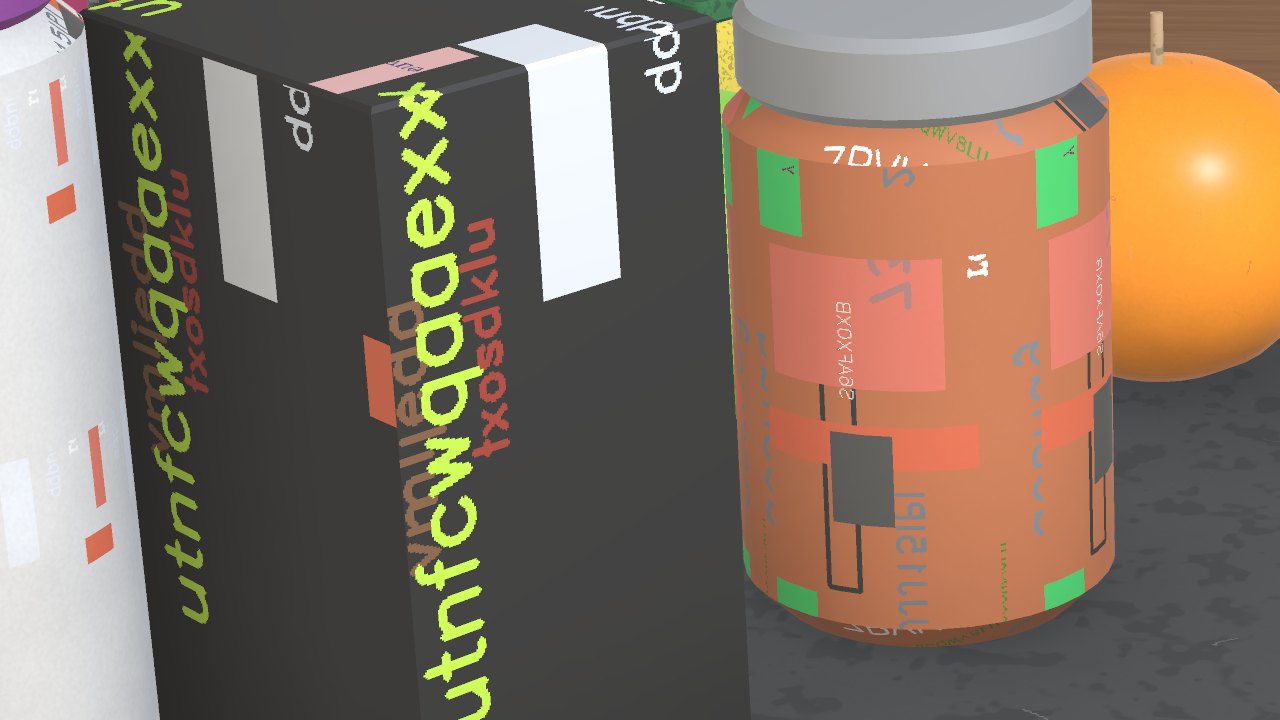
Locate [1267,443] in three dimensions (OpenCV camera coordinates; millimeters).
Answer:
(119, 16, 745)

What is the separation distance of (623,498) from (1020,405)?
87 mm

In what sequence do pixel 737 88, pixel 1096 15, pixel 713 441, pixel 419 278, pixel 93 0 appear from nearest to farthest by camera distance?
pixel 419 278 → pixel 713 441 → pixel 93 0 → pixel 737 88 → pixel 1096 15

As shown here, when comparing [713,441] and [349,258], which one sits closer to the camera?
[349,258]

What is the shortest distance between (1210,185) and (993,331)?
11.5 centimetres

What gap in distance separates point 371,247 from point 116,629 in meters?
0.090

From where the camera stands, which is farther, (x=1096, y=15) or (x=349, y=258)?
(x=1096, y=15)

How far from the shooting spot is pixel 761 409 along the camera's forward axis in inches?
26.12

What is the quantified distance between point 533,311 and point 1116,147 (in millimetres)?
205

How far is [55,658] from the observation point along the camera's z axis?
59.9 centimetres

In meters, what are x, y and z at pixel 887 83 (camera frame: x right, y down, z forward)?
(0.040, -0.044, 0.629)

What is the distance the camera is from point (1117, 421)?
76.0 cm

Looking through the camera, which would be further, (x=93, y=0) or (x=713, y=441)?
(x=93, y=0)

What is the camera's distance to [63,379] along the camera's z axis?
58.9 cm

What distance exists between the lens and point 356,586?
1.916ft

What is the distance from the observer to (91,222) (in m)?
0.591

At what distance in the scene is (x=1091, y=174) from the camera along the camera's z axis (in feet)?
2.125

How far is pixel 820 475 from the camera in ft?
2.154

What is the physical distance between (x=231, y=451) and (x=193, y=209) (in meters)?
0.039

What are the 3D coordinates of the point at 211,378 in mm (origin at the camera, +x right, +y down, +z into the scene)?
(-66, 3, 602)

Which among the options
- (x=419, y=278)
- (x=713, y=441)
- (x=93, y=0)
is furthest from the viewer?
(x=93, y=0)

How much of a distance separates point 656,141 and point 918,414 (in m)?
0.089

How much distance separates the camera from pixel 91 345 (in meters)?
0.594
